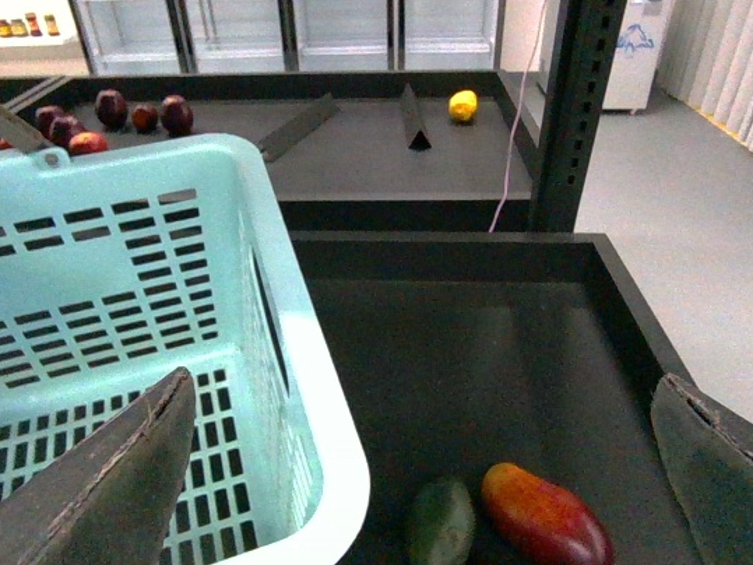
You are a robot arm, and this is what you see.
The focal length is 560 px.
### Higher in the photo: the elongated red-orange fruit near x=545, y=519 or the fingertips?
In the photo, the fingertips appear higher than the elongated red-orange fruit near x=545, y=519.

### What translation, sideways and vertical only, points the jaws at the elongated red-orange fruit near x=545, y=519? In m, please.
Roughly 0.132 m to the right and 0.346 m down.

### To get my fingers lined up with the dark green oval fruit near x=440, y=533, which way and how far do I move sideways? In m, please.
It comes to 0.044 m to the right.

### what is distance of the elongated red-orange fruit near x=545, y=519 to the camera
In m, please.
0.464 m from the camera.

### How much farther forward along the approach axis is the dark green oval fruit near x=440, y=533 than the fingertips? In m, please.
0.211 m from the fingertips.

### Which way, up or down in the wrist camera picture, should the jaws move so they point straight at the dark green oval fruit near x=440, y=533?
The gripper should go down.

